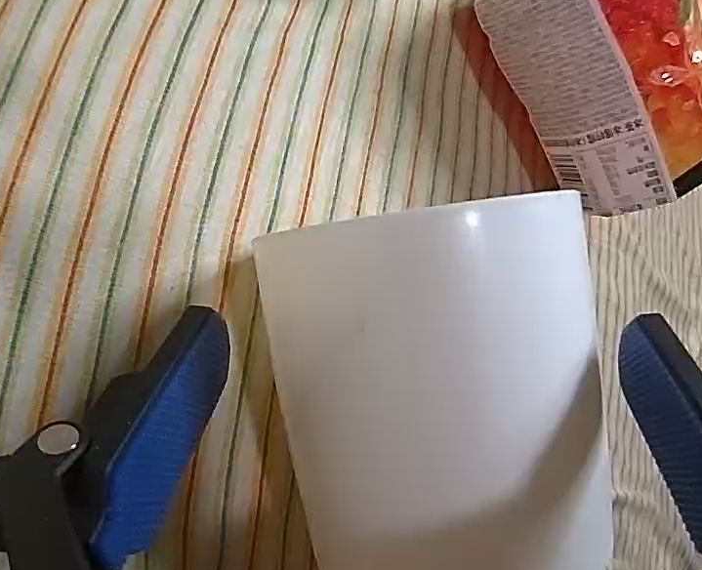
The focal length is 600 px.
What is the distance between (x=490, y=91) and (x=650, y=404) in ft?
0.509

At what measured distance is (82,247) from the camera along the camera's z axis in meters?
0.121

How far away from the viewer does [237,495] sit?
138mm

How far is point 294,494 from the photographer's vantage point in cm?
14.9

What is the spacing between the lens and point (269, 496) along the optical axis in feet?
0.471

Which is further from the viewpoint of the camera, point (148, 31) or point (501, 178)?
point (501, 178)

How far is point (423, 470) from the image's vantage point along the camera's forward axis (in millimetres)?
100

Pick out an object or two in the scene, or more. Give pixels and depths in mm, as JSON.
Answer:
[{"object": "white cup", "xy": [431, 413], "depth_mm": 98}]

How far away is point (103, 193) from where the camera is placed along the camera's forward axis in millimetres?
124

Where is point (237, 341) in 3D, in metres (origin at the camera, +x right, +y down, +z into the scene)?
(-0.027, 0.014, 0.143)

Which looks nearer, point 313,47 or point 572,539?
point 572,539

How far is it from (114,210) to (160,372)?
0.045 meters

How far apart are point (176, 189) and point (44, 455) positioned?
0.075 meters

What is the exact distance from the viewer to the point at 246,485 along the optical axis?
140mm

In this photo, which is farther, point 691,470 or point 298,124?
point 298,124

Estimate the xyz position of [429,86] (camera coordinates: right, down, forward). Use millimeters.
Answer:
(26, -68, 196)

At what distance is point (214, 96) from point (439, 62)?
0.094 m

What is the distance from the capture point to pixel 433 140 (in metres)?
0.195
